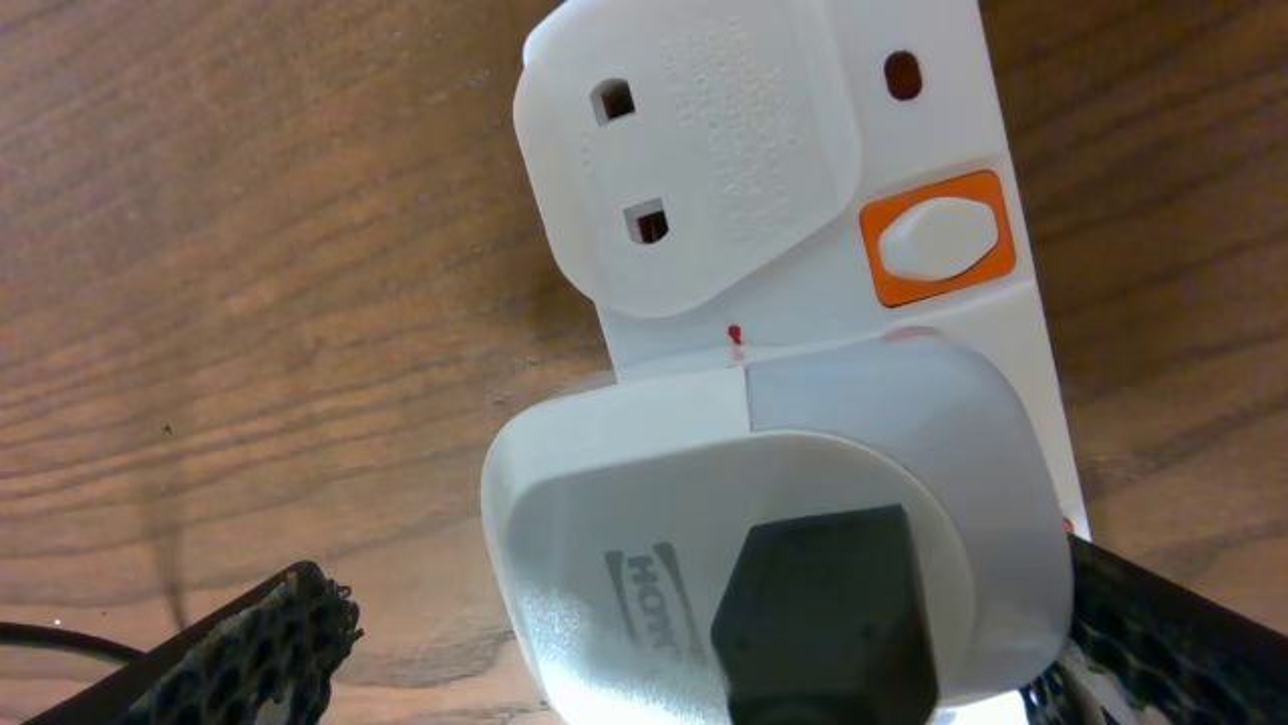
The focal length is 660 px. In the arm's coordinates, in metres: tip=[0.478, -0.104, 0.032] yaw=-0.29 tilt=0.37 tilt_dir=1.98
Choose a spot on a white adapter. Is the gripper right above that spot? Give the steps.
White adapter: at (761, 137)
Spot straight below the gripper: (636, 598)
Gap right in the image ≈ 0.015 m
Gap up in the image ≈ 0.065 m
Image right, in the arm's axes = (cos(yaw), sin(yaw)) = (cos(-0.29), sin(-0.29)) = (0.958, -0.286)
Image up, in the arm's axes = (-sin(yaw), cos(yaw)) = (0.286, 0.958)
Move = gap right × image right + gap up × image up = 0.015 × (0.958, -0.286) + 0.065 × (0.286, 0.958) = (0.033, 0.058) m
New position = tip + move = (0.478, -0.104) + (0.033, 0.058) = (0.511, -0.046) m
Distance to move = √(0.033² + 0.058²) = 0.067 m
Lined up (within 0.02 m)? 0.067 ≥ 0.02, so no
